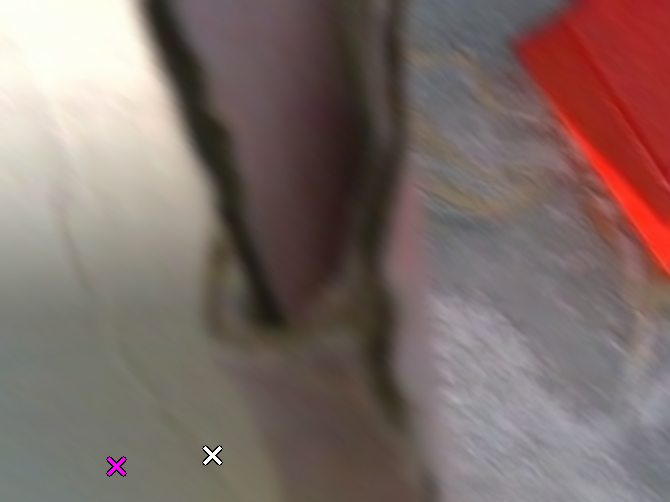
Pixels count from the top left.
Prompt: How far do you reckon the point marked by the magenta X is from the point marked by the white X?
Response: Approx. 1.6 centimetres.

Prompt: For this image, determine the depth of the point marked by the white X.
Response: Approx. 14.7 centimetres.

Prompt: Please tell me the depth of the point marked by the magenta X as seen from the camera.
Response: Approx. 14.8 centimetres.

